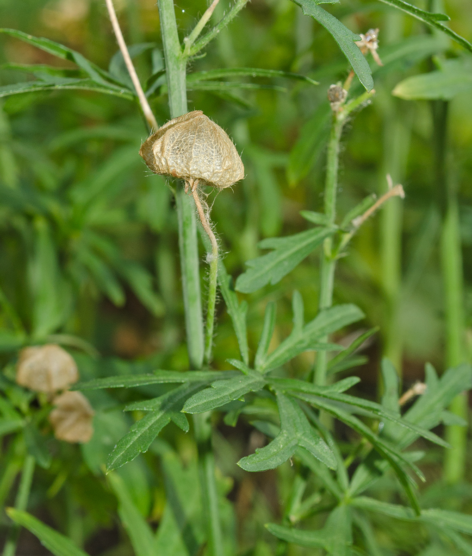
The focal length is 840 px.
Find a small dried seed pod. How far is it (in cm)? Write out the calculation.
Pixel: (194, 151)
Edges: (147, 139), (244, 167)
Apparent span = √((244 - 147)² + (167 - 139)²) = 101 px
Actual span ≈ 2.0 cm
Depth = focal length · actual span / apparent span = 840 · 2.0 / 101 = 16.6 cm
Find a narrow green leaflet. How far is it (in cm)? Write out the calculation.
Pixel: (354, 405)
Edges: (269, 380), (447, 445)
Apparent span = √((447 - 269)² + (445 - 380)²) = 189 px
Actual span ≈ 4.0 cm
Depth = focal length · actual span / apparent span = 840 · 4.0 / 189 = 17.8 cm
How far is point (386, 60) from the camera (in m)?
0.26
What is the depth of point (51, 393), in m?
0.24
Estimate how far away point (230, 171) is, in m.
0.17
